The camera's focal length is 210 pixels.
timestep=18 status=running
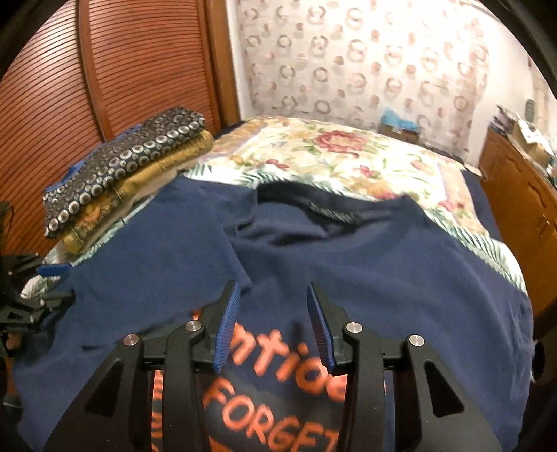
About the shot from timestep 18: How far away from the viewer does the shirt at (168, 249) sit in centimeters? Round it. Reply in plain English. 19 centimetres from the camera.
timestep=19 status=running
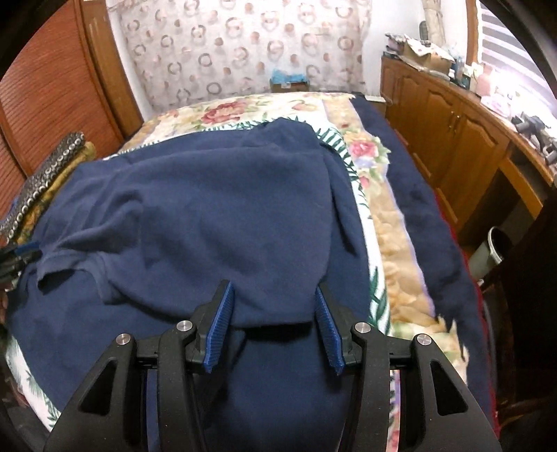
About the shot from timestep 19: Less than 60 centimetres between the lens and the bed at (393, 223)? Yes
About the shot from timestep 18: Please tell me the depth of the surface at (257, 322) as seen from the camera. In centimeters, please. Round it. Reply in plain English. The camera is 15 centimetres from the surface at (257, 322).
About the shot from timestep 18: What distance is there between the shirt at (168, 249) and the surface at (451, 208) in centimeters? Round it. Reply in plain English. Roughly 89 centimetres in a straight line.
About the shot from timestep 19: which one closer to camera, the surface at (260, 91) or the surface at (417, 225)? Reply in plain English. The nearer one is the surface at (417, 225).
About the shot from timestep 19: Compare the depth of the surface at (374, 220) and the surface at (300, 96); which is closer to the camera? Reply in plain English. The surface at (374, 220), by the look of it.
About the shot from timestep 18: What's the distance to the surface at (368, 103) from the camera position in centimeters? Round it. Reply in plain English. 147 centimetres from the camera.
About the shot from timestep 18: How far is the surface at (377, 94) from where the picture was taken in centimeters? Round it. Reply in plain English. 138 centimetres.
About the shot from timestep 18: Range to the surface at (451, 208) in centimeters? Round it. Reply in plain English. Maybe 60 centimetres.
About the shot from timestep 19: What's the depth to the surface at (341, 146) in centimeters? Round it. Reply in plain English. I'd say 22 centimetres.
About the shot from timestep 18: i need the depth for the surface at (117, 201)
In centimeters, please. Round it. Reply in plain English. Approximately 23 centimetres.
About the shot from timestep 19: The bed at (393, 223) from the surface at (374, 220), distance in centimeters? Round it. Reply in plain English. The distance is about 5 centimetres.
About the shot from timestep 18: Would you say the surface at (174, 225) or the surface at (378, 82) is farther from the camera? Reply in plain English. The surface at (378, 82) is the more distant one.
